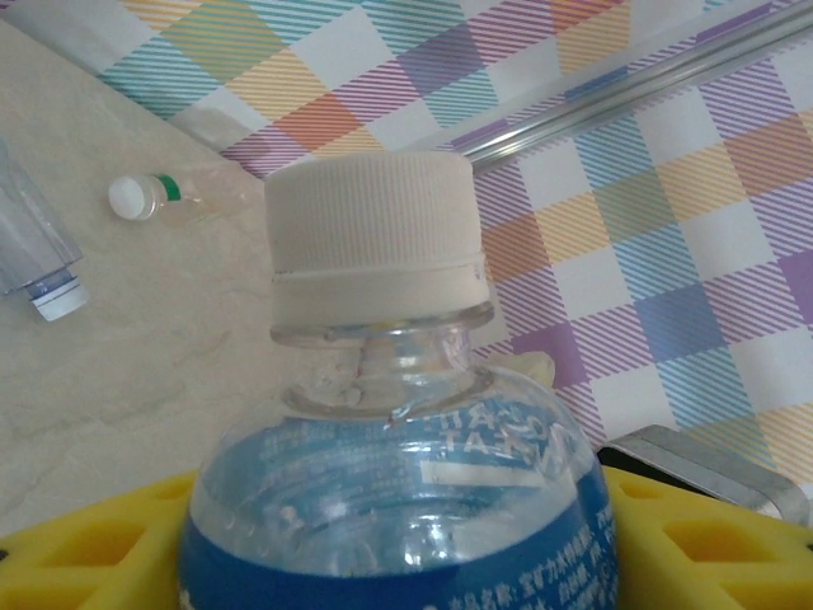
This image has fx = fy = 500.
> width check, the white ribbed cap at (x=374, y=234) vs 0.057 m: is it wider
Answer in JSON.
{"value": false}
> As seen in the photo, which lies farther from the camera: the white ribbed cap at (x=374, y=234) or the smaller white-capped bottle at (x=191, y=193)? Answer in JSON.
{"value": "smaller white-capped bottle"}
